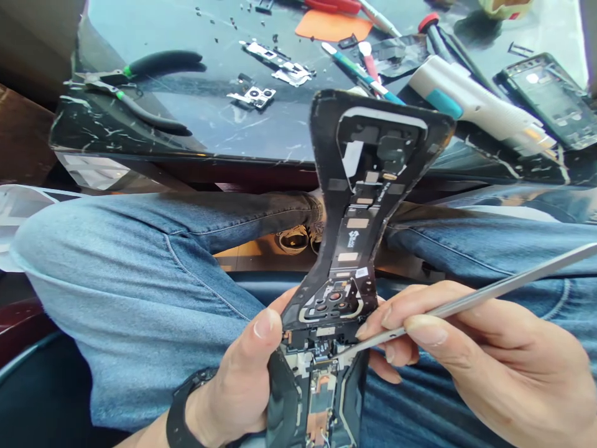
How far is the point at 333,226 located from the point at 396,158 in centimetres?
4.8

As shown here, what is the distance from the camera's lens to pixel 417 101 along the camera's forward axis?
21.5 cm

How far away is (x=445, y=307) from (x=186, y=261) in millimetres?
257

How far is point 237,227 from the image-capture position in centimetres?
30.9

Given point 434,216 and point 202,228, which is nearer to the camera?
point 202,228

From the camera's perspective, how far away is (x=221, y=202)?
30.5 centimetres

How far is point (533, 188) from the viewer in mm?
442

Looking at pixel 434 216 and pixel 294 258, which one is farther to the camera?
pixel 294 258

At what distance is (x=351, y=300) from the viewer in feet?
0.429

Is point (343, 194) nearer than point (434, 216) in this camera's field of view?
Yes

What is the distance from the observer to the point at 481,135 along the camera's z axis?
21.4 cm

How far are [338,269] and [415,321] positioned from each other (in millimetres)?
50

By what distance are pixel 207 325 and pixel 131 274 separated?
106mm

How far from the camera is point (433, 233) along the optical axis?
0.977 feet

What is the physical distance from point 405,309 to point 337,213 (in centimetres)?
8.5

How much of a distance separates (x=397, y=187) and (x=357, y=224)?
32mm

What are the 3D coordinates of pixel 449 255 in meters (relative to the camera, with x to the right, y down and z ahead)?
(0.203, 0.057, 0.269)

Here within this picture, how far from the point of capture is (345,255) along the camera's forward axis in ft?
0.365

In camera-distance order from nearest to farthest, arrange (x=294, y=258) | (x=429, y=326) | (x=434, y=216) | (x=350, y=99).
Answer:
(x=350, y=99)
(x=429, y=326)
(x=434, y=216)
(x=294, y=258)

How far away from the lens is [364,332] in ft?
0.418

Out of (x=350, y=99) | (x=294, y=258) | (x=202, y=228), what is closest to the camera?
(x=350, y=99)

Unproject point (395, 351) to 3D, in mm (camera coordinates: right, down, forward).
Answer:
(61, 106, 123)

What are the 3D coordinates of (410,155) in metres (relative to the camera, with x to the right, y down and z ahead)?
(0.053, -0.043, 0.095)
